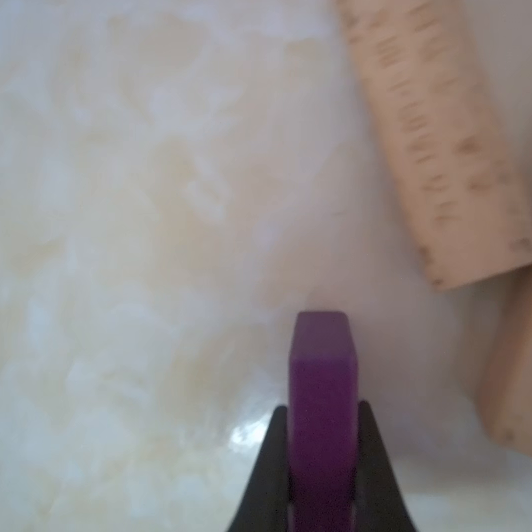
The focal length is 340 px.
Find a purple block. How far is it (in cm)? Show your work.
Pixel: (322, 362)
Opposite edges: (288, 421), (357, 421)
Apparent size = 357 - 288 = 69 px
Actual size ≈ 1.5 cm
Depth = focal length · actual size / apparent size = 340 · 1.5 / 69 = 7.4 cm
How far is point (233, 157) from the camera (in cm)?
9.9
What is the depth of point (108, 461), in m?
0.120
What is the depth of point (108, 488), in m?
0.122
